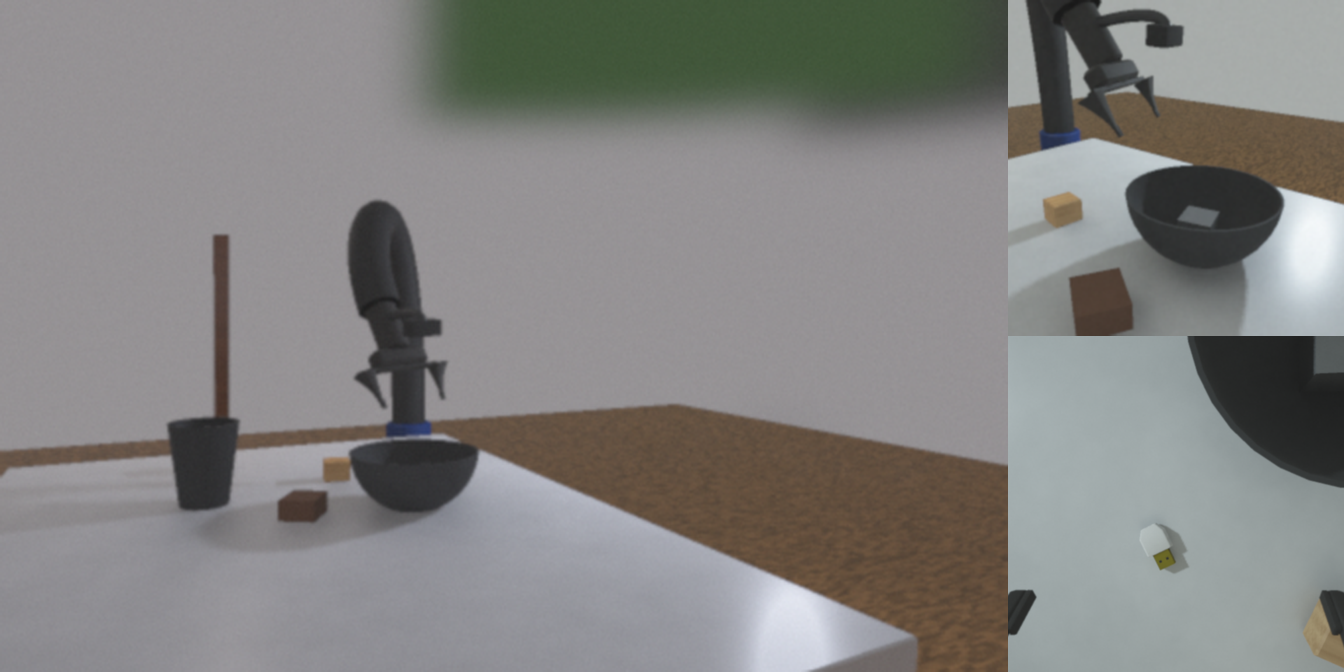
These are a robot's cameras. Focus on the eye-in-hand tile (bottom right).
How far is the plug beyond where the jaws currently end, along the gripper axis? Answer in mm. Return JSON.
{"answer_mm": 85}

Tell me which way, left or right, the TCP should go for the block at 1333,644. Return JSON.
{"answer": "right"}

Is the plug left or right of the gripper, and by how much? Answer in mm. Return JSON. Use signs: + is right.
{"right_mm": -25}

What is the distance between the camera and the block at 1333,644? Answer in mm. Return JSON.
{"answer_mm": 184}

